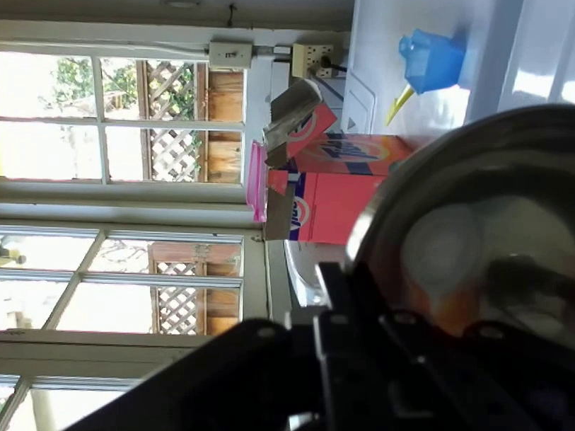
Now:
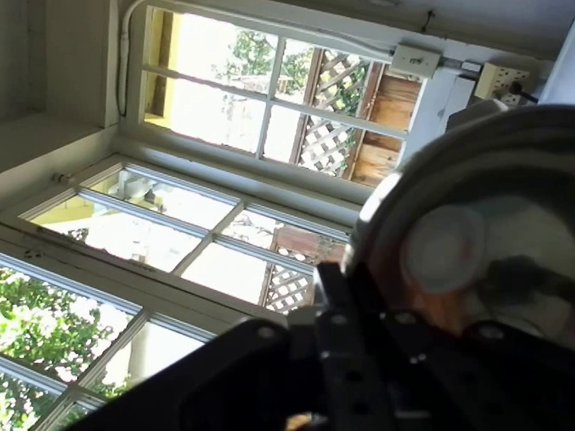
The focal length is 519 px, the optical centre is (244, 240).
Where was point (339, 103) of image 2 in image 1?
[176, 108]
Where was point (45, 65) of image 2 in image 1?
out of view
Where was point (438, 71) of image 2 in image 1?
[254, 59]
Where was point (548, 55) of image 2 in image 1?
[344, 26]
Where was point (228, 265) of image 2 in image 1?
[106, 300]
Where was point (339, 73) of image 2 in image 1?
[167, 79]
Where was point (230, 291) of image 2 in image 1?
[114, 328]
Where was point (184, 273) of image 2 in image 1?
[58, 324]
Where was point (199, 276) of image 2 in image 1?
[76, 322]
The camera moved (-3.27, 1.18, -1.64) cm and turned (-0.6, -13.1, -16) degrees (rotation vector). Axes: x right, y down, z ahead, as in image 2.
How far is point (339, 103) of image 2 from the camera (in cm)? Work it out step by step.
Same point in image 1: (176, 108)
Lens distortion: small
With the camera's turn undone = (176, 108) rotated by (0.6, 13.1, 16) degrees = (334, 105)
Disparity in x = 334 − 339 = -5 px, too small to triangulate
Depth by eye ≈ 274.7 cm
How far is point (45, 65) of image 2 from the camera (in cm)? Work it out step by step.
Same point in image 1: out of view, so can't triangulate
Depth by eye ≈ 157.0 cm
